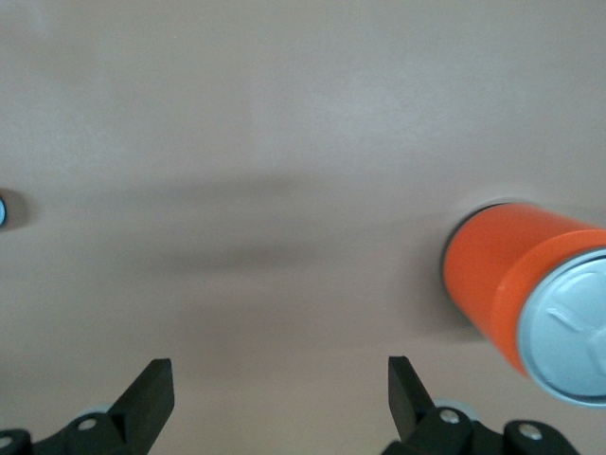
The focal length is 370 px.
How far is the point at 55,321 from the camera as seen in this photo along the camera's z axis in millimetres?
602

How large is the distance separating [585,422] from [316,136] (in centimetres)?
63.3

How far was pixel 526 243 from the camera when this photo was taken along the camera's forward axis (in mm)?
385

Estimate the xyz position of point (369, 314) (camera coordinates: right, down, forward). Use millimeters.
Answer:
(100, 132, 569)

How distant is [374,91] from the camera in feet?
1.614

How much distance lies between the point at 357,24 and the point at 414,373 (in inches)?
18.49

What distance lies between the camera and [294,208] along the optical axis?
21.10 inches

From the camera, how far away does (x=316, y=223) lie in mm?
539

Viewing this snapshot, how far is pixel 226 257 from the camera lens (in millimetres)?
559

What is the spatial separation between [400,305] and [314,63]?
372mm

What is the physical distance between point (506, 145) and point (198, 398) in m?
0.624

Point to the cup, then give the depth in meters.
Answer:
(3, 211), 0.548 meters

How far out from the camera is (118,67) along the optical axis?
50.1 cm

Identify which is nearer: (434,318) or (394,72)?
(394,72)

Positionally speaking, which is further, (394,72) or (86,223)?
(86,223)

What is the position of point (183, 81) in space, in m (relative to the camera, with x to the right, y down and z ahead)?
(-0.168, -0.202, 0.501)

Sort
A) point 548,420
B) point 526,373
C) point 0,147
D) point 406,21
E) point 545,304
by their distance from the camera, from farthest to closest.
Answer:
point 548,420, point 0,147, point 406,21, point 526,373, point 545,304

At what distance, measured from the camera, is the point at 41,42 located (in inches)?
19.61
